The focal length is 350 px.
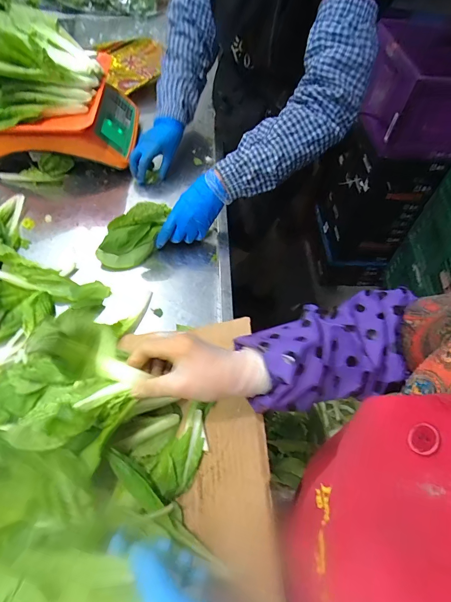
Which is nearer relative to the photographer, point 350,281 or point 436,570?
point 436,570

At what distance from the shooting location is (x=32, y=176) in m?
0.683

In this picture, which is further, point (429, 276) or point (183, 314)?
point (429, 276)

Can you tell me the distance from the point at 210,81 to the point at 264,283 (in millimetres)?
878

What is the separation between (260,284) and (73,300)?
1.079 metres

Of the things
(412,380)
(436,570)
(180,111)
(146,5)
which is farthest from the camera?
(146,5)

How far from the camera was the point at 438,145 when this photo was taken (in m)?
0.941

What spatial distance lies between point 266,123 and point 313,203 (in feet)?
3.049

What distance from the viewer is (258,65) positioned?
616mm

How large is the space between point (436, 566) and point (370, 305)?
25.1 cm

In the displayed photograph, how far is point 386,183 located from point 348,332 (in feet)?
3.158

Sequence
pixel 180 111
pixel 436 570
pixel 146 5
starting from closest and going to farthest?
pixel 436 570 < pixel 180 111 < pixel 146 5

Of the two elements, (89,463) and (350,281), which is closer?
(89,463)

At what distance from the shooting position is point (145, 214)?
1.831 ft

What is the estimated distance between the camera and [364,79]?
0.514 metres

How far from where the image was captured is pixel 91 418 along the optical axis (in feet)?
1.212

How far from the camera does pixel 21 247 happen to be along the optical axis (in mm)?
613

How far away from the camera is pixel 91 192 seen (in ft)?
2.349

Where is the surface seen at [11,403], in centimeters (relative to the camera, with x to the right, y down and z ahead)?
(-25.6, 12.3, 41.7)

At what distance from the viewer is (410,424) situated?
22.5 centimetres

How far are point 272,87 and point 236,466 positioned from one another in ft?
2.086

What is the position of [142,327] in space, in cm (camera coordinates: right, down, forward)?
(-13.0, 4.1, 54.4)

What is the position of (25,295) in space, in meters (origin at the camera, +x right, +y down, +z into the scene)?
(-0.311, -0.009, 0.542)
